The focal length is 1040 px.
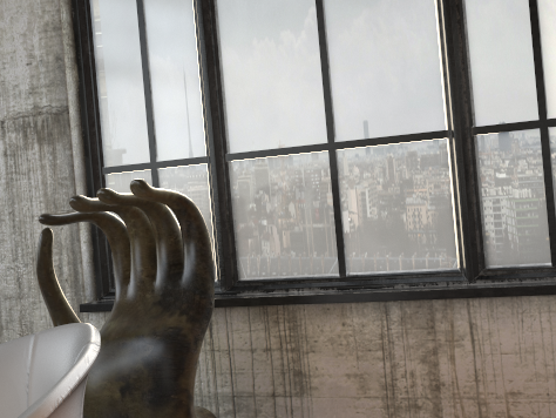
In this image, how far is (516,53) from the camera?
3.90m

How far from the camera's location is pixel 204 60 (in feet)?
14.8

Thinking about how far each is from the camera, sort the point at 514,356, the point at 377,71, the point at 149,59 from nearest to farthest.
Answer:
the point at 514,356 < the point at 377,71 < the point at 149,59

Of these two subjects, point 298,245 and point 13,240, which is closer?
point 298,245

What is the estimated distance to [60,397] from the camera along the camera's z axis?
2836 mm

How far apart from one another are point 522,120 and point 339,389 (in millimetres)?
1302

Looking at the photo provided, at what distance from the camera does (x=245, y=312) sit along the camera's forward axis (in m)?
4.41

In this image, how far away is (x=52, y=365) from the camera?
3.42 meters

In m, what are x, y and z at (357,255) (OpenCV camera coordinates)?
(0.33, 0.19, 4.26)

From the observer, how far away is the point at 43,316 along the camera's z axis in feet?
16.2

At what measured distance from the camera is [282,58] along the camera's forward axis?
14.4ft

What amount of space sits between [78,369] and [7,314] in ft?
7.18

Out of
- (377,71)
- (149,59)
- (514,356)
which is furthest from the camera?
(149,59)

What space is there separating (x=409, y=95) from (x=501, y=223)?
2.06ft

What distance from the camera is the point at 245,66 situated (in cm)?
446

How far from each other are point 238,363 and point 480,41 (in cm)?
167

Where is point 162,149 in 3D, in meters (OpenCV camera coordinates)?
(-0.51, -0.27, 4.69)

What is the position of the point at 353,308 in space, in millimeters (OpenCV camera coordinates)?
(304, 397, 4165)

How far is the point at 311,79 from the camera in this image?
4.32m

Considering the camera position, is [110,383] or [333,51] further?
[333,51]

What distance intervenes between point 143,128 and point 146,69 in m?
0.26

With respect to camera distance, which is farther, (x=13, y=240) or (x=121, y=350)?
(x=13, y=240)

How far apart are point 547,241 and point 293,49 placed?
52.0 inches
